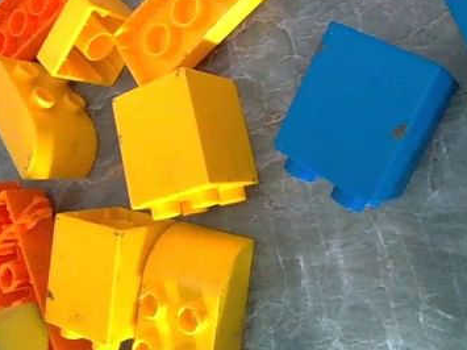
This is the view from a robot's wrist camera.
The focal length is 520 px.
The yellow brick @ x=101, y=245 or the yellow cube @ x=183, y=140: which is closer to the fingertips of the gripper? The yellow cube.
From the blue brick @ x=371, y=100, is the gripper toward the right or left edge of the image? Left.
